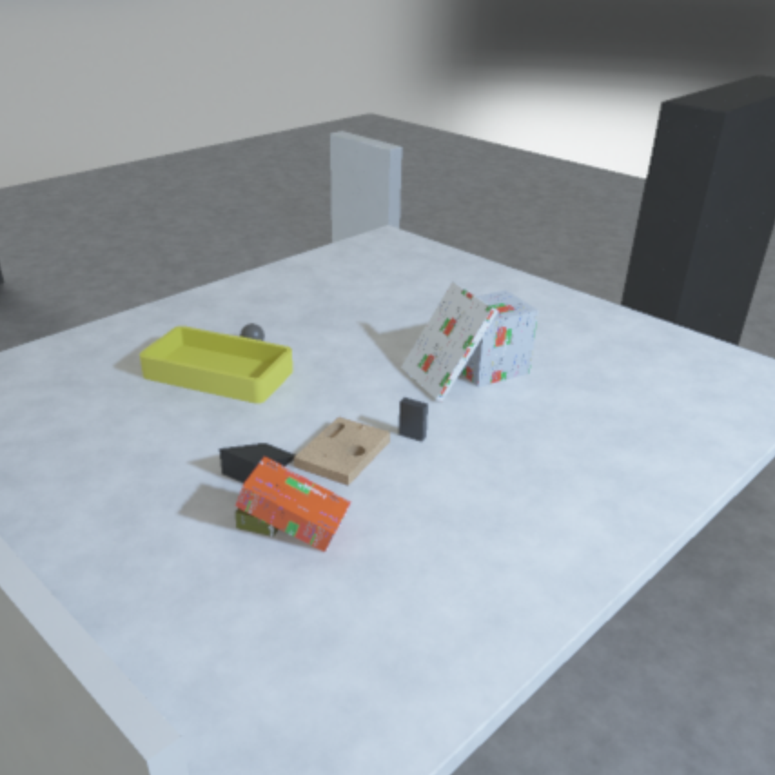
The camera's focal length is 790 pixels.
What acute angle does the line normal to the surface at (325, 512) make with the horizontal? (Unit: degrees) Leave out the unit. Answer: 69
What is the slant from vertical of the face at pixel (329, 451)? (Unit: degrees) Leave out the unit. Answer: 90
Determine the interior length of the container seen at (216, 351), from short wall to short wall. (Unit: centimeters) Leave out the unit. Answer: 20.7
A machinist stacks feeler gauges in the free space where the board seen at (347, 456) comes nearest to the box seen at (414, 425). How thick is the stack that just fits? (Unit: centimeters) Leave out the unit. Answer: 2.1
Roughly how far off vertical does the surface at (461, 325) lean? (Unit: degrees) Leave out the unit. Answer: 33
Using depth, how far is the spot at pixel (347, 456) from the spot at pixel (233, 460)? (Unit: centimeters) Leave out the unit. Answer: 15.5
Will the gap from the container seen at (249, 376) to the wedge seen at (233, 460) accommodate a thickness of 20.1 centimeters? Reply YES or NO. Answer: NO
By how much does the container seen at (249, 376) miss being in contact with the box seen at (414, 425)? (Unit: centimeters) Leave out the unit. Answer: 22.4
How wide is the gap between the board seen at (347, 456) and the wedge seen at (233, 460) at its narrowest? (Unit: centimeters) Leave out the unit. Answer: 1.0
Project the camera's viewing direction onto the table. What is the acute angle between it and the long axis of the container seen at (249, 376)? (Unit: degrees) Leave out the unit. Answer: 71
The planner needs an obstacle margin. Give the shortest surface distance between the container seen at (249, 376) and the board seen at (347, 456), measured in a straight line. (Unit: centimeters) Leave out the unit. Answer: 13.5
